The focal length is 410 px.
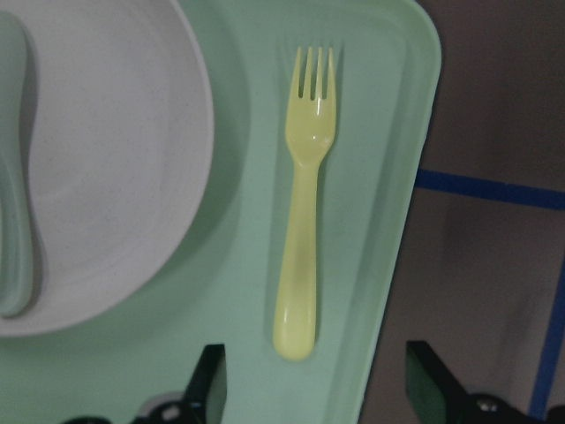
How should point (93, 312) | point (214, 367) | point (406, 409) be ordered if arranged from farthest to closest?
1. point (406, 409)
2. point (93, 312)
3. point (214, 367)

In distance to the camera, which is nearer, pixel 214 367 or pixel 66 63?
pixel 214 367

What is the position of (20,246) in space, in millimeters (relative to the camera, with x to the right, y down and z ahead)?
(-135, 17, 210)

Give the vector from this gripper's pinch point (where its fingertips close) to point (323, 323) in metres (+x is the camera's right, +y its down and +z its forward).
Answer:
(0.009, 0.001, 0.058)

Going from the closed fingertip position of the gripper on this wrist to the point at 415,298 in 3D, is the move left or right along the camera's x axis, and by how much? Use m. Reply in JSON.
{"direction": "right", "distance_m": 0.059}

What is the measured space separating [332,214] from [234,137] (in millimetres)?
65

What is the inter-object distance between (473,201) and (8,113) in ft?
0.780

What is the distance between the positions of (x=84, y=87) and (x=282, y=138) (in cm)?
10.2

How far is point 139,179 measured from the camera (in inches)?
8.30

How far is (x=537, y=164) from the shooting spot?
21.7 cm

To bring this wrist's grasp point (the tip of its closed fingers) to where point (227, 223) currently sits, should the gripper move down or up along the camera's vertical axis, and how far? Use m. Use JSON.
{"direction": "up", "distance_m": 0.052}

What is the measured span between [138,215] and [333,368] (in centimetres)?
13.1

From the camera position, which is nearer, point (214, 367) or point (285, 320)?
point (214, 367)

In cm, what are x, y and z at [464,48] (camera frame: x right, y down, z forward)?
(9.4, -8.6, 21.3)

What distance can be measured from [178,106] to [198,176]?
3.9 centimetres

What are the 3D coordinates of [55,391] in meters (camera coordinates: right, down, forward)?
(-0.123, 0.096, 0.219)

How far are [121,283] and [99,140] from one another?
7.4 centimetres

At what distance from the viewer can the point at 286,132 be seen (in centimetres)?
21.1

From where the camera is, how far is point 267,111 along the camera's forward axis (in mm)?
212

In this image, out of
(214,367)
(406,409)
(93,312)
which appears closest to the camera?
(214,367)

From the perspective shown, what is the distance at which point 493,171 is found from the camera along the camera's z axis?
21.7 cm

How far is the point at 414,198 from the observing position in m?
0.217

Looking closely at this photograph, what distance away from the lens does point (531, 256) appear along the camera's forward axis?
8.66 inches

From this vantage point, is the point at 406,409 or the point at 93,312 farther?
the point at 406,409

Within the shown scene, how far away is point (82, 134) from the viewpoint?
0.682 ft

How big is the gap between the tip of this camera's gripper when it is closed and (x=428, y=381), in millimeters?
43

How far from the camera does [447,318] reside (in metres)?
0.222
